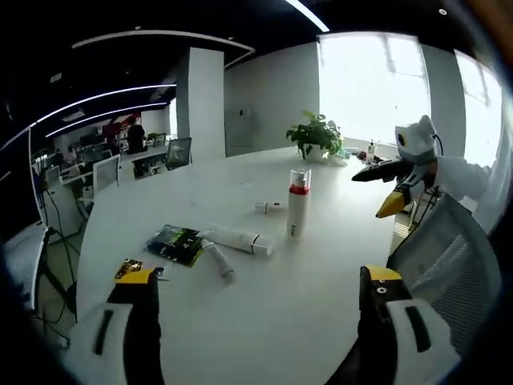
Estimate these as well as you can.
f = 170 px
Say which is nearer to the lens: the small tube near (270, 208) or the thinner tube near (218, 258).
The thinner tube

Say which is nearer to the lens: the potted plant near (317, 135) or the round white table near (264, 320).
The round white table

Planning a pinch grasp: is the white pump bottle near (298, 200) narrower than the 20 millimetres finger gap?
No

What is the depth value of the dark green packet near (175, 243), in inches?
About 13.9 inches

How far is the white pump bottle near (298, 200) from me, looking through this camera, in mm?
About 334 millimetres

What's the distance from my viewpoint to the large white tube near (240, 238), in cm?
About 35.0 centimetres

